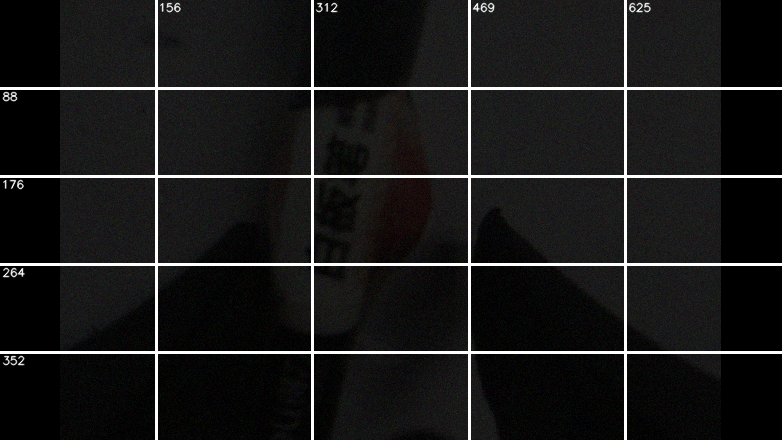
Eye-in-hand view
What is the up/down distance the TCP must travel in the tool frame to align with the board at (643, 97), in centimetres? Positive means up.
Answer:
3.2
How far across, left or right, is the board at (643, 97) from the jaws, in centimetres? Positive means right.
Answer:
5.1
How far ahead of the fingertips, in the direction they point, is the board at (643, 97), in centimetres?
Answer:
2.2
